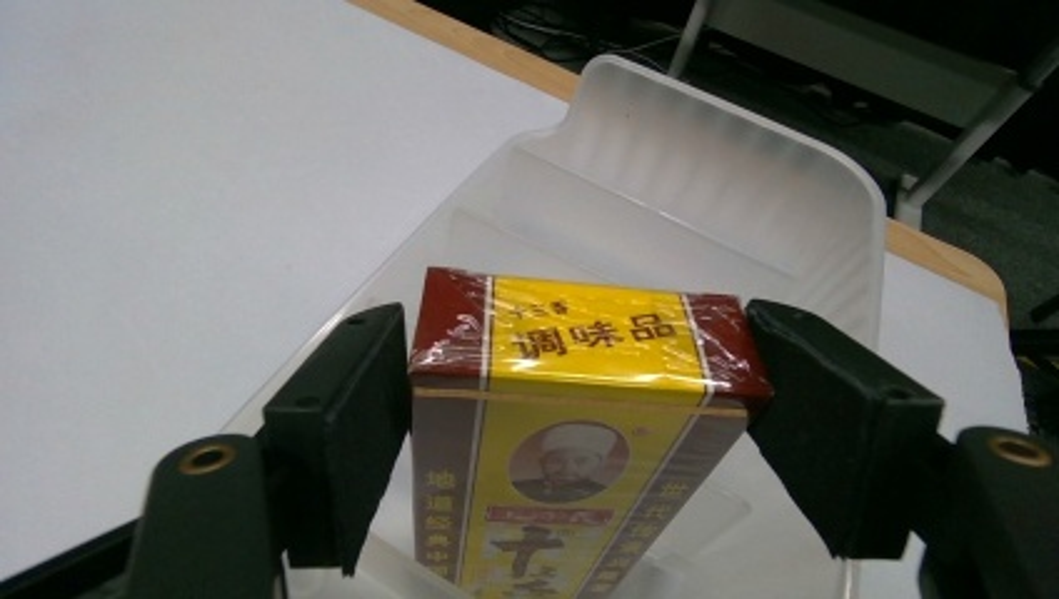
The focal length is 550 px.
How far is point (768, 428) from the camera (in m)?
0.082
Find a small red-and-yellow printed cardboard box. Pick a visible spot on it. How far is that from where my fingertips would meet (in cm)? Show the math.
Where the fingertips would meet: at (571, 330), depth ≈ 11.2 cm
Small red-and-yellow printed cardboard box: at (590, 385), depth ≈ 7.5 cm
Ahead = object depth - fingertip depth = 7.5 - 11.2 = -3.7 cm
Right of the fingertips ≈ 0.0 cm
Down from the fingertips ≈ 0.5 cm
Distance = √(ahead² + right² + down²) = √((-3.7)² + 0.0² + 0.5²) = 3.7 cm
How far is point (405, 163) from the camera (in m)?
0.302
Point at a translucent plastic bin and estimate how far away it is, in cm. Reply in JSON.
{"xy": [670, 193], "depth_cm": 25.0}
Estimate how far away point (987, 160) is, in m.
1.871
